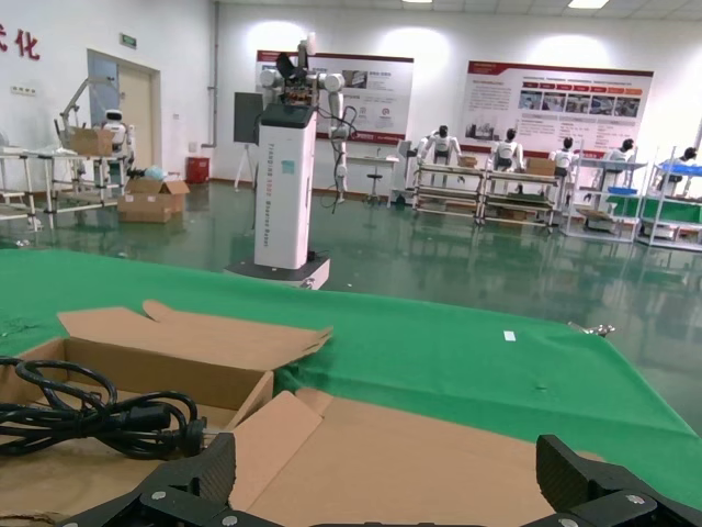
**please estimate depth for the spot at pixel (173, 195)
Use m.**
5.16 metres

**Between the spot at pixel (347, 231) and the spot at pixel (552, 236), what's the distance? Use m.**
2.65 metres

**Find which of the spot at pixel (185, 298) and the spot at pixel (552, 236) lies farther from the camera.**
The spot at pixel (552, 236)

**quick q: the spot at pixel (485, 167) farther from cam than the spot at pixel (53, 145)?**
Yes

**Q: distance between the spot at pixel (485, 167) and the spot at pixel (185, 298)? Use m.**
5.92 metres

**Estimate the camera's range to the spot at pixel (120, 148). Use m.**
5.20 metres

**Tell me if the spot at pixel (347, 231) is nearer to the camera than 10 metres.**
Yes

